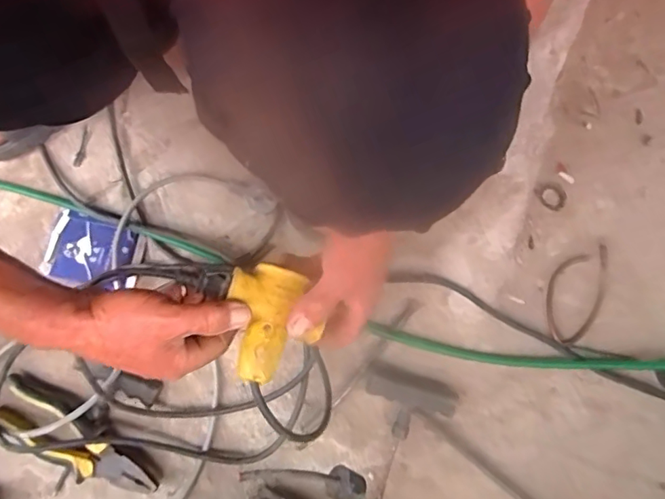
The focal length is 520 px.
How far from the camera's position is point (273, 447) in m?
0.56

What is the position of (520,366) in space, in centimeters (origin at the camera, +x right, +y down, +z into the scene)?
(20.6, 12.5, 58.3)

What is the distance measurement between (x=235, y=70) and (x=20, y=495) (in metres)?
0.52

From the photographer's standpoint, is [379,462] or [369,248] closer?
[369,248]

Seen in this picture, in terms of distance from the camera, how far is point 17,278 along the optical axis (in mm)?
346

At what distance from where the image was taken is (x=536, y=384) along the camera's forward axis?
58.2 cm

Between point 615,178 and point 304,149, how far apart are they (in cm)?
52.5

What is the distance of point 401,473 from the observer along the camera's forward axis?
1.835 feet

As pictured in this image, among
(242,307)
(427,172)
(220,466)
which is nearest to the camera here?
(427,172)

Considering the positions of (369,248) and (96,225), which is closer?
(369,248)

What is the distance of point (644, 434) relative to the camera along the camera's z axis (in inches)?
22.47

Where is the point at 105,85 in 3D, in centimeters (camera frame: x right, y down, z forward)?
(-27.4, -19.9, 60.1)

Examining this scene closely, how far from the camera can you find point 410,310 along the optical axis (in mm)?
583

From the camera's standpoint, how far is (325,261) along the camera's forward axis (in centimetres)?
41.4

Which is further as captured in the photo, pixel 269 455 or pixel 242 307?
pixel 269 455

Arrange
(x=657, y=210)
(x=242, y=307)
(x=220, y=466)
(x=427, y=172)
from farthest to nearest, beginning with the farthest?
(x=657, y=210), (x=220, y=466), (x=242, y=307), (x=427, y=172)

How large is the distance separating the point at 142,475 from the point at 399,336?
293mm

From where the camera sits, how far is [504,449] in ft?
1.86

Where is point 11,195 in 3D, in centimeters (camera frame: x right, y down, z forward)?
(-39.6, -6.9, 62.7)

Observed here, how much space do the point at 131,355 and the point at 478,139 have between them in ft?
0.91

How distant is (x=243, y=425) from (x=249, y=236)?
20.3cm

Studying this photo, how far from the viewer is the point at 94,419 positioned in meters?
0.55

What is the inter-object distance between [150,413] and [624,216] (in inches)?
23.29
